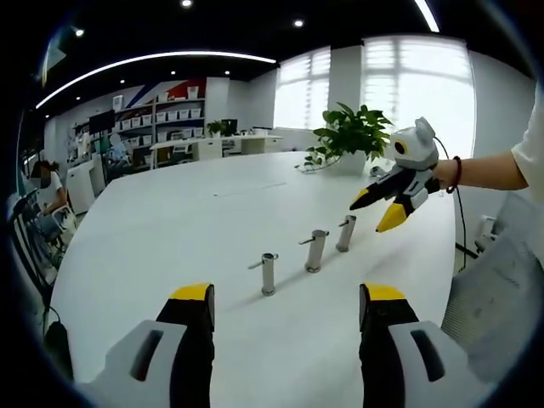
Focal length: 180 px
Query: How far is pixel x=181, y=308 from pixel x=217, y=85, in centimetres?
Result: 572 cm
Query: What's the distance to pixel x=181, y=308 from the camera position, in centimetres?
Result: 7 cm
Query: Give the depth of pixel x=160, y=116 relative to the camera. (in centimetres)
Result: 341 cm
